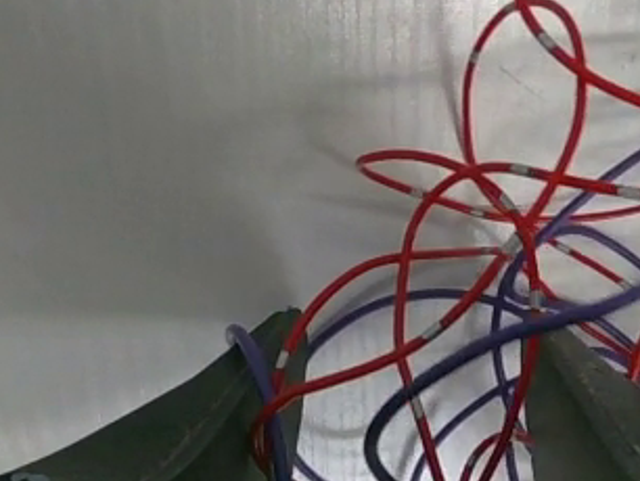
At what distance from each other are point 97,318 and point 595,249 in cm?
9.5

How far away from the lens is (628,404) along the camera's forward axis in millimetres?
95

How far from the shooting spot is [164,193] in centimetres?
14.0

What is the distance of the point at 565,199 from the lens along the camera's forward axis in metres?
0.155

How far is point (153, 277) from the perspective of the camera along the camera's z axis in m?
0.146

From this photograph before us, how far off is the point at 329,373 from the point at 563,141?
63 millimetres

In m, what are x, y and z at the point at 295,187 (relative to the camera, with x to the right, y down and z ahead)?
(-0.004, -0.009, 0.144)

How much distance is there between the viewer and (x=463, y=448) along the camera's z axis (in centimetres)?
17.3

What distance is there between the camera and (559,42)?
0.143 metres

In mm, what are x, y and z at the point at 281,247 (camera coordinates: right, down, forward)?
(-7, 1, 148)

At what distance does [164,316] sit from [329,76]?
0.168 feet

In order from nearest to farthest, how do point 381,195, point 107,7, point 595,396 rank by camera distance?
point 595,396
point 107,7
point 381,195

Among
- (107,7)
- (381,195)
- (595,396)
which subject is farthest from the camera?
(381,195)

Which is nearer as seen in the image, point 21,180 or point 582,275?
point 21,180

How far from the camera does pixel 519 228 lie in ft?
0.498

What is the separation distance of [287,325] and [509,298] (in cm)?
4.7

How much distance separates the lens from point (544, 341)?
124 mm

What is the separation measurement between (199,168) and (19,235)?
0.030 meters

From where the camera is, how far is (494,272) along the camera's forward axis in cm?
15.3

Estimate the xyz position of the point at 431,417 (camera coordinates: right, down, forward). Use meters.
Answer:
(0.023, 0.037, 0.169)

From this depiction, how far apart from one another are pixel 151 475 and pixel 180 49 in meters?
0.074

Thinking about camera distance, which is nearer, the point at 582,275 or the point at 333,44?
the point at 333,44
